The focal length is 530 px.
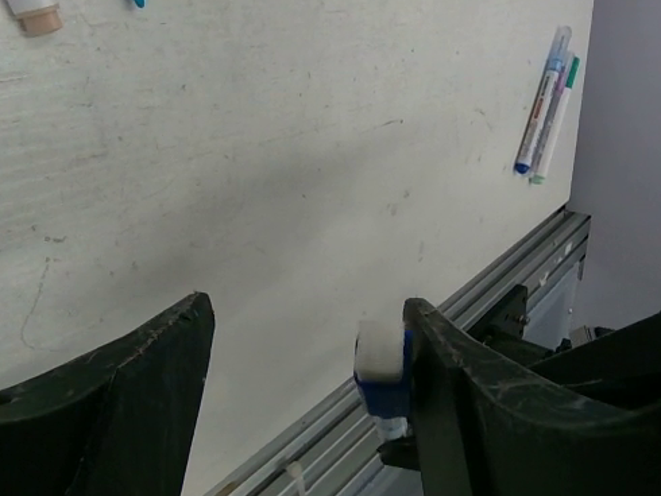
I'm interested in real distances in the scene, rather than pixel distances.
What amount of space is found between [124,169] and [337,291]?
154 mm

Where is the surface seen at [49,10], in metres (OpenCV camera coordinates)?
(-0.083, -0.070, 0.153)

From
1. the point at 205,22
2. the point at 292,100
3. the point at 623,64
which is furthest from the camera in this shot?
the point at 623,64

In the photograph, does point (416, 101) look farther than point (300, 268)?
Yes

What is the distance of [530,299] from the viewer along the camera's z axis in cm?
59.0

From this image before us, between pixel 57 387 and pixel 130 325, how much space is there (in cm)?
13.5

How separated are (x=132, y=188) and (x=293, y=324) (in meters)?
0.124

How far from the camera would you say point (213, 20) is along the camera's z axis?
0.680 feet

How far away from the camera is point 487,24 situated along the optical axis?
1.218ft

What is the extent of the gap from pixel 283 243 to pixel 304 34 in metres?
0.100

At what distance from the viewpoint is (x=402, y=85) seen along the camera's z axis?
12.33 inches

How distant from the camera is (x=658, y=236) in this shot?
626 mm

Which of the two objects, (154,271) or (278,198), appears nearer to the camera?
(154,271)

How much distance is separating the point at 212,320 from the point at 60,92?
0.300ft

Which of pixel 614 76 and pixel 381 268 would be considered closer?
pixel 381 268

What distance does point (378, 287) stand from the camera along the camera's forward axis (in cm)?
34.6

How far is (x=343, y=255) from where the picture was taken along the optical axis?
30.8 cm

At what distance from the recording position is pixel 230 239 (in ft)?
0.788

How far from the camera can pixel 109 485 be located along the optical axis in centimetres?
8.1

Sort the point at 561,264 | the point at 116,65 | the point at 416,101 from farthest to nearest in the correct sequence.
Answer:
the point at 561,264
the point at 416,101
the point at 116,65

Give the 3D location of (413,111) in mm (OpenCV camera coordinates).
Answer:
(51, -84, 327)

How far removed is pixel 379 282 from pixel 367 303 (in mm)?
17

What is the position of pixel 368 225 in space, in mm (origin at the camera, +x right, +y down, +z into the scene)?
(23, -13, 321)
